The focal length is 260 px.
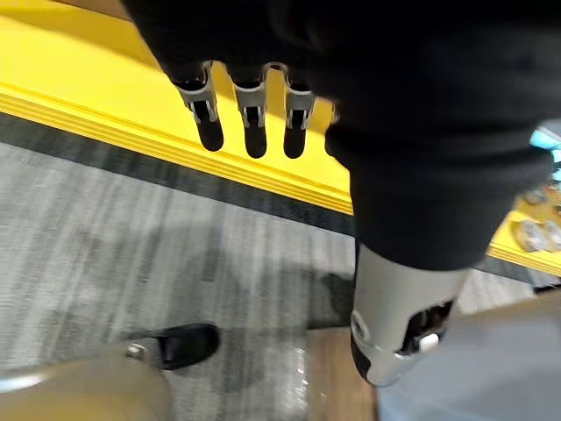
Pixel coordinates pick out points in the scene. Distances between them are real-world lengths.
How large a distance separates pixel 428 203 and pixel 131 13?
92mm

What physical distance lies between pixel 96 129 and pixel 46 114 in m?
0.07

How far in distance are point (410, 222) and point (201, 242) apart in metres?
0.57

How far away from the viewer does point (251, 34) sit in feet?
0.21

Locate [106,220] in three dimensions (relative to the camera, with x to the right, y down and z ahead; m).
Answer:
(-0.370, 0.005, 0.544)

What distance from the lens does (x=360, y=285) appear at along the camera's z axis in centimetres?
10.6

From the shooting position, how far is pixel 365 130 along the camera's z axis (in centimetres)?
6.3

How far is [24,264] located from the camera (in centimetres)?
47.2

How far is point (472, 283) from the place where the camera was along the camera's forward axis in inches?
34.94

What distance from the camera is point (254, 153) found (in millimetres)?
182

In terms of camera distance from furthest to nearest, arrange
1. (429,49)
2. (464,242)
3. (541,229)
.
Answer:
(541,229), (464,242), (429,49)

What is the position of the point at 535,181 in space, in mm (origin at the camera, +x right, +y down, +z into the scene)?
(55, -8, 58)

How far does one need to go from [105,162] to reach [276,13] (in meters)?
0.66

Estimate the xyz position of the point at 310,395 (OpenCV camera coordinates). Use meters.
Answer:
(0.049, 0.375, 0.563)

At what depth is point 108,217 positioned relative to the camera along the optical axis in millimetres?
546

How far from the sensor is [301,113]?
15.1 cm

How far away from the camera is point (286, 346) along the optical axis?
0.58 metres

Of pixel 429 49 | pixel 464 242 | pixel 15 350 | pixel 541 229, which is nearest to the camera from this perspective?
pixel 429 49

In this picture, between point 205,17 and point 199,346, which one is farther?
point 199,346

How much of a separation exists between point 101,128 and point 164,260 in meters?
0.27

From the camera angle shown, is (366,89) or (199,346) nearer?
(366,89)

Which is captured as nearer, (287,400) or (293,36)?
(293,36)

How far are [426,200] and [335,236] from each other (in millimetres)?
679
